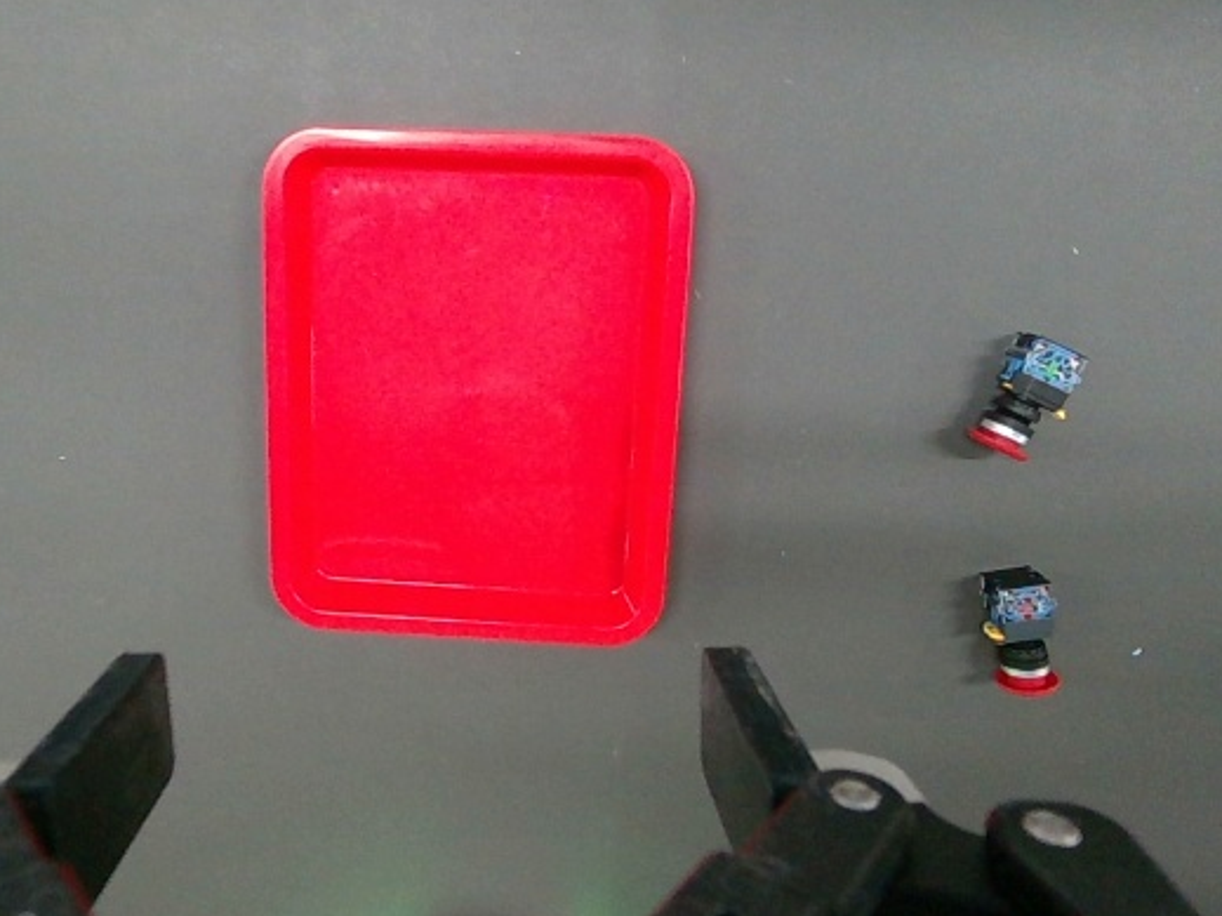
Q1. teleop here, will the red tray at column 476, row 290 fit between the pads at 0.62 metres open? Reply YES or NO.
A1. YES.

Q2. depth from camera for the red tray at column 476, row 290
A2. 59.7 centimetres.

